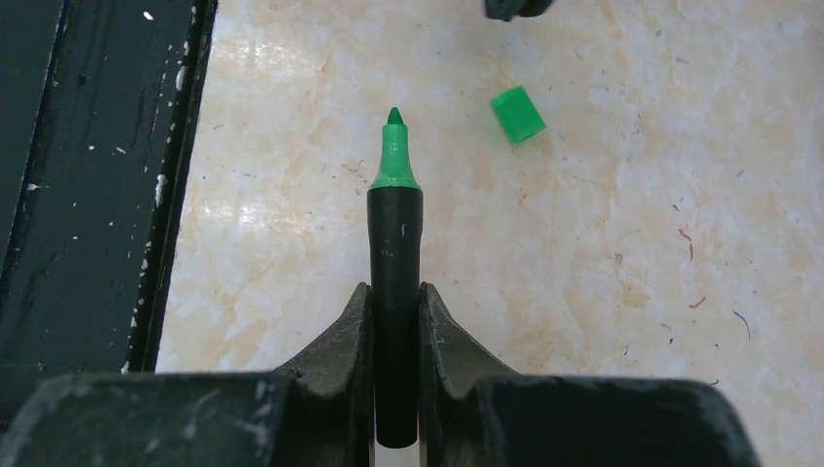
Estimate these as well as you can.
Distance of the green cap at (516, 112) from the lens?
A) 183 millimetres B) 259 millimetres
B) 259 millimetres
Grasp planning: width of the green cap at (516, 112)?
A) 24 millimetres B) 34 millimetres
A) 24 millimetres
